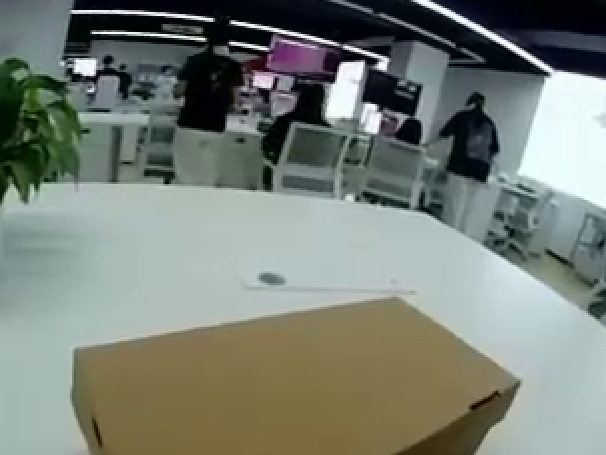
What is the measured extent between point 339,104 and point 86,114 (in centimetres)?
374.6

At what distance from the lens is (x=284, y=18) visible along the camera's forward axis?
20.559ft

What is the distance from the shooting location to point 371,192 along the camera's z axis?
11.643 feet

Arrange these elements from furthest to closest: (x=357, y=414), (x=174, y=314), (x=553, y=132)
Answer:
(x=553, y=132)
(x=174, y=314)
(x=357, y=414)

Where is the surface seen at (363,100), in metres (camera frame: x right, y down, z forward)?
(0.555, -1.240, 3.932)

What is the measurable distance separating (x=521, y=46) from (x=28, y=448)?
6.319m

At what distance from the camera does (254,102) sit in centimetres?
528.1

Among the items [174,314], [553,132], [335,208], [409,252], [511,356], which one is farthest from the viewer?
[553,132]

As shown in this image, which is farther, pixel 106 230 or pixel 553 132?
pixel 553 132

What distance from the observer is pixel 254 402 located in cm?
22.3

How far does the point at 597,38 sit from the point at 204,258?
5492mm

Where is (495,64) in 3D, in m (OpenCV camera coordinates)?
(3.026, -2.846, 6.116)

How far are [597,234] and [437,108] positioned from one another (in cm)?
378.7

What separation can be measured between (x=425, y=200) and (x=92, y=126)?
297.0 centimetres

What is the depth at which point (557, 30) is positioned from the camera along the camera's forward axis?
4264 millimetres

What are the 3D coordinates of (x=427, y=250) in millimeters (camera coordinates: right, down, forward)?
(280, 46, 926)

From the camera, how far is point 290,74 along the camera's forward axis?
135.21 inches

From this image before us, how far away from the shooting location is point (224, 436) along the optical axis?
19.2 centimetres

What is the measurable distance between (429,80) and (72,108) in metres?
7.017

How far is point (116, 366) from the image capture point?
0.748ft

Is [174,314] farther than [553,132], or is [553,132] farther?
[553,132]

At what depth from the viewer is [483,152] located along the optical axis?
3598mm

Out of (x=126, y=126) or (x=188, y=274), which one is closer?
(x=188, y=274)
